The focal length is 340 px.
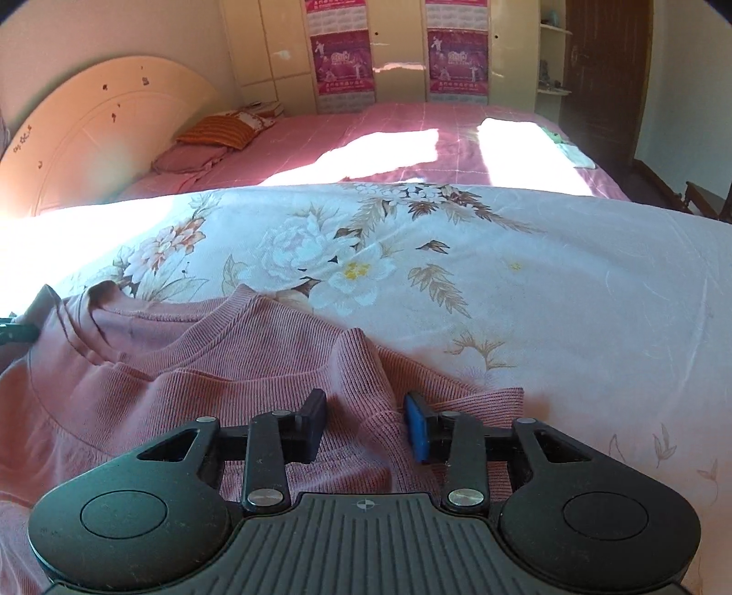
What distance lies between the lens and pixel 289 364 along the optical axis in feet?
0.602

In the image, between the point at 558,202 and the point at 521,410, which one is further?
the point at 558,202

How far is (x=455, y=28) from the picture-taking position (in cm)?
147.8

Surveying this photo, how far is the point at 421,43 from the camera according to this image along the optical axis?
1596mm

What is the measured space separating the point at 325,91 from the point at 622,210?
2.237 metres

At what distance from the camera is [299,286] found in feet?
0.770

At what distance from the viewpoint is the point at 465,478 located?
63 mm

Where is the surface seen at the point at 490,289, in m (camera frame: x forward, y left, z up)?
(0.210, -0.080, 0.017)

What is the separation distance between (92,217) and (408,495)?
0.599 m

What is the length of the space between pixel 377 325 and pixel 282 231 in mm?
135

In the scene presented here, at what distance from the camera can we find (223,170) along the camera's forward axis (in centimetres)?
123.3

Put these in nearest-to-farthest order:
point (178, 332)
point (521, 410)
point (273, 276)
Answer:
point (521, 410)
point (178, 332)
point (273, 276)

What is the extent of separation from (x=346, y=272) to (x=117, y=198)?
1.480 metres

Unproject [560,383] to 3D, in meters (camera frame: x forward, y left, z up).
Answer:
(0.159, -0.104, -0.036)

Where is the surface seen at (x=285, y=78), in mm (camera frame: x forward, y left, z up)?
(1867, 551, 1613)

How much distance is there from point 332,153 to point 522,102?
1612 mm

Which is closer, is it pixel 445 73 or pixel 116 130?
pixel 116 130

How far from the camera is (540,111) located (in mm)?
1889

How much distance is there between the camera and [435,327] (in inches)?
7.72

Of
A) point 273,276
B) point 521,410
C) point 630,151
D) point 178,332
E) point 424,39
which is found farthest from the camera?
point 630,151

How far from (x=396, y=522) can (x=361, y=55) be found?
2365mm

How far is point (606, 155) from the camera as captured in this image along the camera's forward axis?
2.155 m
